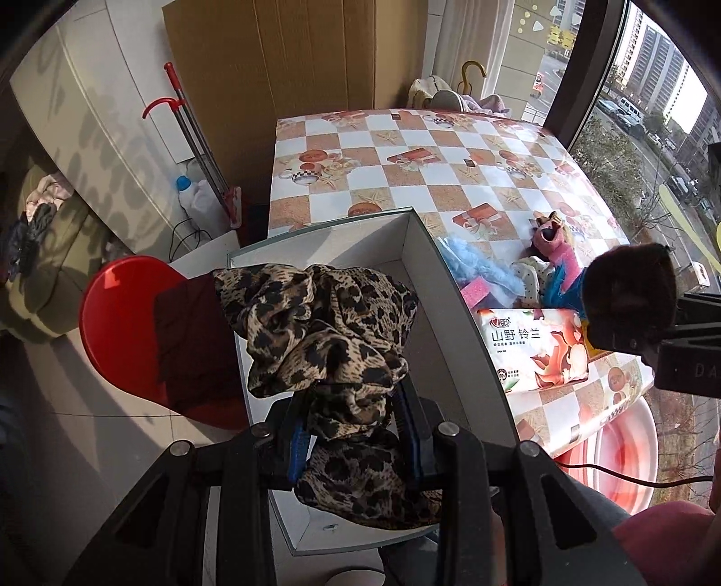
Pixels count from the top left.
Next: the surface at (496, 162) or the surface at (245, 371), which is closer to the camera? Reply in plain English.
Between the surface at (496, 162) and the surface at (245, 371), the one that comes first in depth is the surface at (245, 371).
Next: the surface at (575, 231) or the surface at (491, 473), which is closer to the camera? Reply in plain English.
Between the surface at (575, 231) and the surface at (491, 473), the one that comes first in depth is the surface at (491, 473).
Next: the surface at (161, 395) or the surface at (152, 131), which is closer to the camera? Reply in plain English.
Between the surface at (161, 395) and the surface at (152, 131), the one that comes first in depth is the surface at (161, 395).
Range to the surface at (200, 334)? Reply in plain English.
The surface at (200, 334) appears at a camera distance of 22.1 inches.
